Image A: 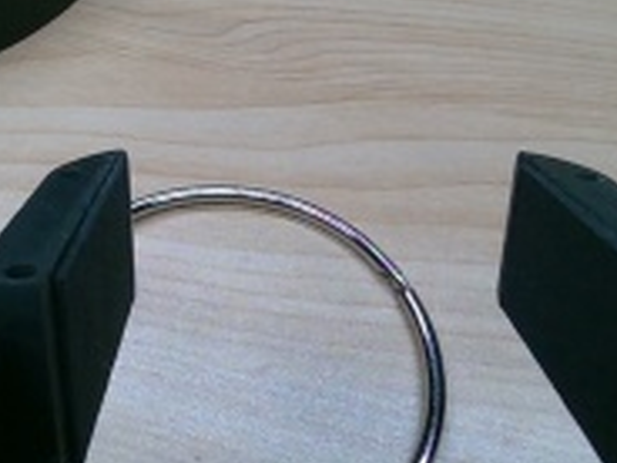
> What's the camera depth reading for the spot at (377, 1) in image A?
9 in
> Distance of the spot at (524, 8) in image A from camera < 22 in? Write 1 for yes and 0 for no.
1
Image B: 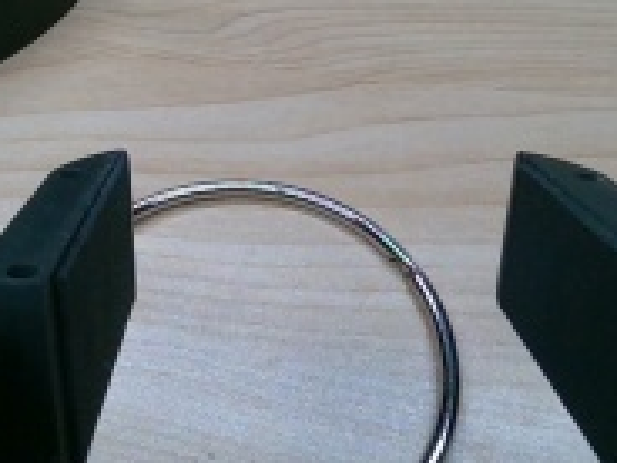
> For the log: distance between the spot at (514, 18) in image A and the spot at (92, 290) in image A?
7 in
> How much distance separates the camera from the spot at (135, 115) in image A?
7 in
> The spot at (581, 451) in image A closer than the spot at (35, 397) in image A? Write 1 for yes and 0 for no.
0
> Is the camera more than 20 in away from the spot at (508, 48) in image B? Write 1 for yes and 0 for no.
0
